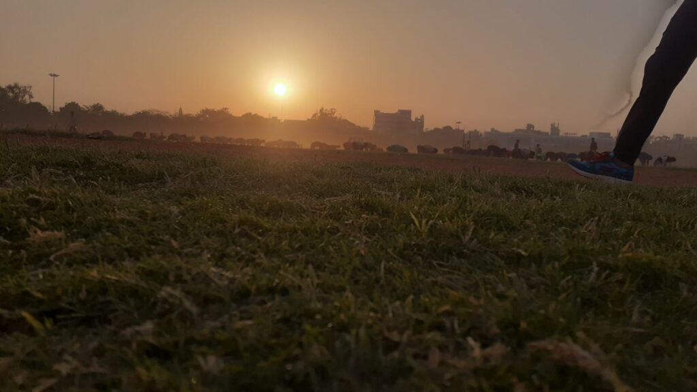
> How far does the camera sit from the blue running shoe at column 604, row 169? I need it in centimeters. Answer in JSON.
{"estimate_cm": 236.9}
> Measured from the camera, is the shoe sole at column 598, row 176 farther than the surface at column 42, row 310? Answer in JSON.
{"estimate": true}
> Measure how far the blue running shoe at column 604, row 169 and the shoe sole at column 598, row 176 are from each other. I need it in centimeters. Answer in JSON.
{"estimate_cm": 4.0}
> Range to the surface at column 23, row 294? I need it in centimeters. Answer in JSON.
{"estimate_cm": 189.8}
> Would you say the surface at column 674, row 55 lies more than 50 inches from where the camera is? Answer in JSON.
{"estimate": true}
